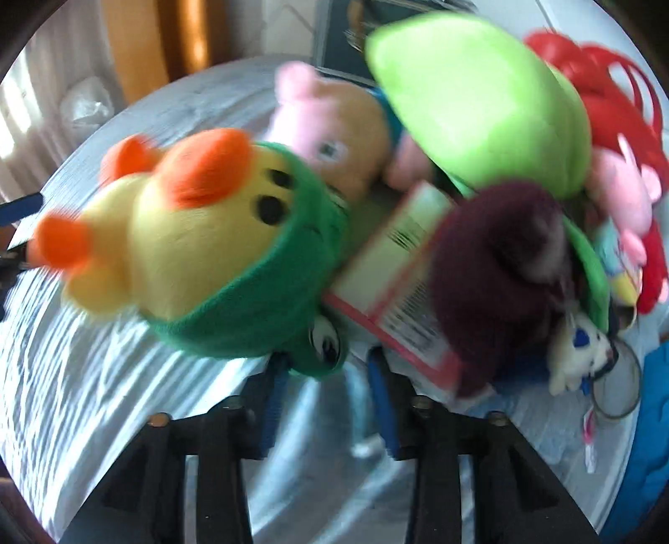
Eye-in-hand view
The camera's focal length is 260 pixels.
Q: Quick one: depth of pixel x=340, y=159 (centimeters)? A rough figure will do.
A: 16cm.
Q: the depth at pixel x=425, y=316 (centimeters)? A rough figure will do.
A: 11cm.
Q: From where this photo was taken, how far away is pixel x=244, y=85 (centimeters)? A rough figure will do.
A: 30cm.
Q: Check whether the distance from the camera to pixel x=271, y=324 exceeds 4cm.
A: Yes.
Q: From this vantage point, how far off is pixel x=283, y=248 (centimeters)? A rough figure will do.
A: 8cm.
Q: From where this photo was taken, how far away is pixel x=538, y=305 (centimeters)? A rough figure will do.
A: 8cm.
